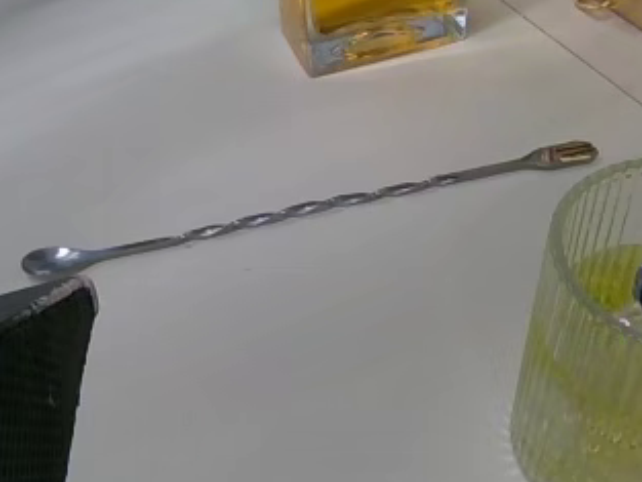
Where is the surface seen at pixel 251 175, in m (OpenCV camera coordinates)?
(-0.033, -0.030, 0.371)

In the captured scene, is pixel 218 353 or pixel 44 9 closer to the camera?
pixel 218 353

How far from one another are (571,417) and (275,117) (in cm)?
23.0

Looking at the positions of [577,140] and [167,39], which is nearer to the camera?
[577,140]

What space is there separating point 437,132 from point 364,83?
0.176 feet

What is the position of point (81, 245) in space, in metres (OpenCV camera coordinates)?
(-0.104, 0.002, 0.344)

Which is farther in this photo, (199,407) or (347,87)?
(347,87)

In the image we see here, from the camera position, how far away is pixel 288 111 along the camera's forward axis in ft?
1.324

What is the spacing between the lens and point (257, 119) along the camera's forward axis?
1.313 ft

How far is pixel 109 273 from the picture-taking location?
33.2cm

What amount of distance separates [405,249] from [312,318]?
0.170 ft

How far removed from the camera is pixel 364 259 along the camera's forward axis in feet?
1.091

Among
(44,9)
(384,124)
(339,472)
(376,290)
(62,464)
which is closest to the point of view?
(62,464)

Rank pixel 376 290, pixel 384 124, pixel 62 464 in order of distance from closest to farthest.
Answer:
1. pixel 62 464
2. pixel 376 290
3. pixel 384 124

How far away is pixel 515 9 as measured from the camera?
454 mm

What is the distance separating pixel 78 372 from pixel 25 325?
0.018m

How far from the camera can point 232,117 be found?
40.2 centimetres

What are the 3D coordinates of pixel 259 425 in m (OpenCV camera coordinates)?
(-0.022, 0.064, 0.281)

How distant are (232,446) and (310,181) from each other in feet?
0.443

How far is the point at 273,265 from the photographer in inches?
13.05

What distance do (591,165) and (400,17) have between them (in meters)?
0.125

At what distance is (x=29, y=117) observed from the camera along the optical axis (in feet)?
1.343

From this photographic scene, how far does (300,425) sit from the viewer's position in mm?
281
